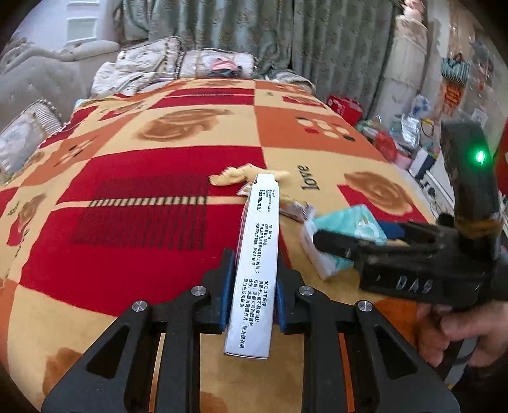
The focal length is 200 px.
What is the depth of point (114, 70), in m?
1.02
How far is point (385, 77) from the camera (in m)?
1.51
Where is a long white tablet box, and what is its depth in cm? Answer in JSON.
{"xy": [251, 319], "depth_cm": 8.1}
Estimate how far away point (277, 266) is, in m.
0.10
